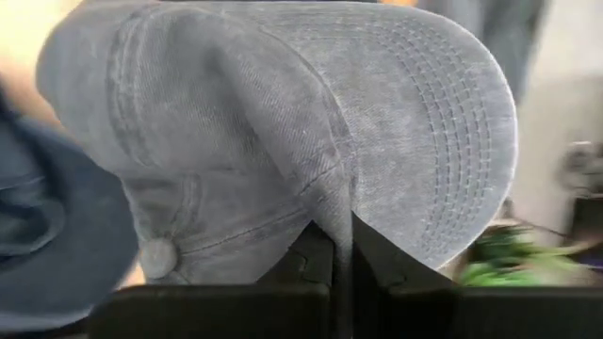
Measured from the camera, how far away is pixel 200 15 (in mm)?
98

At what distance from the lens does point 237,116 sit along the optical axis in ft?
0.33

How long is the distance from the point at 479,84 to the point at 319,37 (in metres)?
0.07

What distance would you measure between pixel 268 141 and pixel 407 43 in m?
0.07

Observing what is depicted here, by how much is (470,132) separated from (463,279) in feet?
0.77

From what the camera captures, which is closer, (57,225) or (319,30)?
(319,30)

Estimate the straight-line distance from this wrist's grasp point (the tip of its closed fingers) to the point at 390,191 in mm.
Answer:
30

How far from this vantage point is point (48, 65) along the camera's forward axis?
10.8 cm

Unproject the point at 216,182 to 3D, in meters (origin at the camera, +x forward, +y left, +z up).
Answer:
(0.112, 0.032, -0.004)

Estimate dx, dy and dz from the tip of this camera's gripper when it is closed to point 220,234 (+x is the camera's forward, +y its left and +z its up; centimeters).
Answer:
(0.5, 4.1, -0.5)

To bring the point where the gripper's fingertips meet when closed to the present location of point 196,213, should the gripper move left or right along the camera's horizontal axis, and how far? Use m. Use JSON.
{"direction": "left", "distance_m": 0.051}

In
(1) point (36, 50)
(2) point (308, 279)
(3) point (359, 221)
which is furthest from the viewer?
(1) point (36, 50)

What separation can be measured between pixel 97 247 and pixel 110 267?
0.02 m

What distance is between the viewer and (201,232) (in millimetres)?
116

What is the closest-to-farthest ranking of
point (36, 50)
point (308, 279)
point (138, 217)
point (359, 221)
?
point (308, 279) → point (359, 221) → point (138, 217) → point (36, 50)

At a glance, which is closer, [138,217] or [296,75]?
[296,75]

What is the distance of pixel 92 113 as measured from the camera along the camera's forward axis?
10.7cm

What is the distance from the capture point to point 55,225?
25.8cm

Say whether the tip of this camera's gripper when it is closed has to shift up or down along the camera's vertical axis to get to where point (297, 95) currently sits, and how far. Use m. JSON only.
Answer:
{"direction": "up", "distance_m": 0.042}

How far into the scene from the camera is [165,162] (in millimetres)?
111

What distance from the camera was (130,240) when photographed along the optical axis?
0.936ft

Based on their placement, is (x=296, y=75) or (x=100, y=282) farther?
(x=100, y=282)

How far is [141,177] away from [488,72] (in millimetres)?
142

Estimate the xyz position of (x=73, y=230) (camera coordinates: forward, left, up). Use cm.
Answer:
(26.4, 20.1, -5.1)

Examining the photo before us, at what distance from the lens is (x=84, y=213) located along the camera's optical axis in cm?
26.8

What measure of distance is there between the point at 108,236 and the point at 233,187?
23.0 cm

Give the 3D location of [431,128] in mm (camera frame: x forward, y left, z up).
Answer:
(121, -52, 17)
